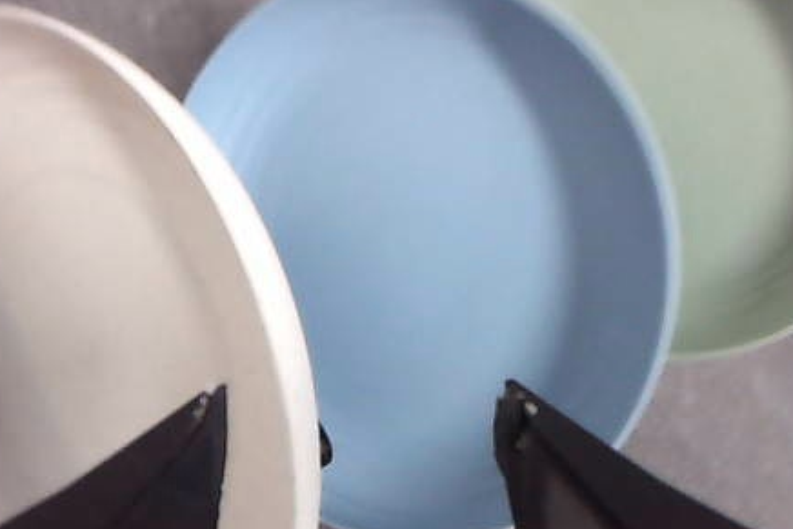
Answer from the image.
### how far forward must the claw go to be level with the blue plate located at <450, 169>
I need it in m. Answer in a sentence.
In the gripper's forward direction, the gap from the tips to the blue plate located at <450, 169> measures 0.163 metres.

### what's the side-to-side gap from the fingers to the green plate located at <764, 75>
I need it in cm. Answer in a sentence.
Centering the tool tip on the green plate located at <764, 75> calls for a sideways translation of 16.9 centimetres to the right.

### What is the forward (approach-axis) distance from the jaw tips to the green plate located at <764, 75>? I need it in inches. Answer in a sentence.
For the fingertips to be even with the green plate located at <764, 75>, the arm must advance 9.5 inches.

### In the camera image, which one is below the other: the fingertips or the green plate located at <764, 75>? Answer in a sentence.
In the camera image, the fingertips are below the green plate located at <764, 75>.

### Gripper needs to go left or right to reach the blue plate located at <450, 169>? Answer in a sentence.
Aligning the TCP with the blue plate located at <450, 169> requires a shift to the right.

